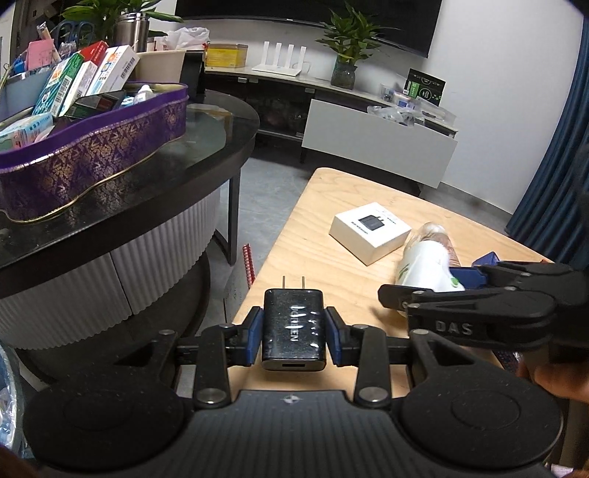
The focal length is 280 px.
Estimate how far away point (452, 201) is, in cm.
145.8
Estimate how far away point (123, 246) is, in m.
0.266
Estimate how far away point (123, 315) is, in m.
0.313
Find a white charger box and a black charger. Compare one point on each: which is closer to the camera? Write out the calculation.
White charger box: pixel (369, 229), depth ≈ 27.4 cm
Black charger: pixel (293, 339), depth ≈ 13.7 cm
Depths: 13.7 < 27.4
Answer: black charger
